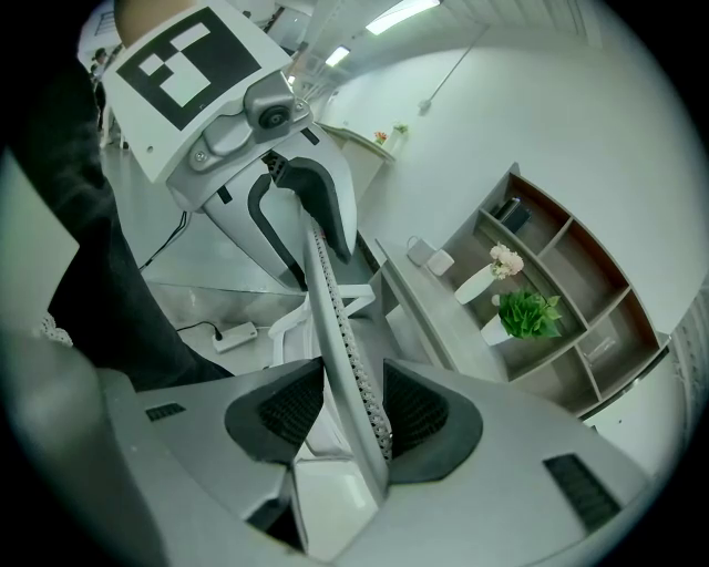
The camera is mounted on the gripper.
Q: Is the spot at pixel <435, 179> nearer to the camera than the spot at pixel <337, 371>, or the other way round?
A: spot at pixel <337, 371>
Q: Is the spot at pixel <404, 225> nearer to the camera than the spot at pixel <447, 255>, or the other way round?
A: spot at pixel <447, 255>
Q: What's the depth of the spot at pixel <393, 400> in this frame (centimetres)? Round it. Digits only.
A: 9
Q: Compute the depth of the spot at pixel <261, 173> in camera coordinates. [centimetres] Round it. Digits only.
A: 9
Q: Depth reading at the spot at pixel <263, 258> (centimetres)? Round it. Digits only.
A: 10
